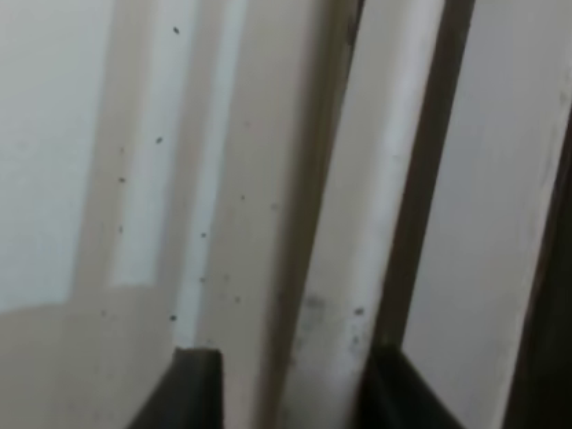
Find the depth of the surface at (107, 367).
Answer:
5.3 in
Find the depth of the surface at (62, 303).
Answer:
5.1 in
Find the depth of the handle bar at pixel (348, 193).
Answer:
4.1 in
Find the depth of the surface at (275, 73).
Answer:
5.7 in
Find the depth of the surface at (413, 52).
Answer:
4.0 in
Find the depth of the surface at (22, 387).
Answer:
5.0 in
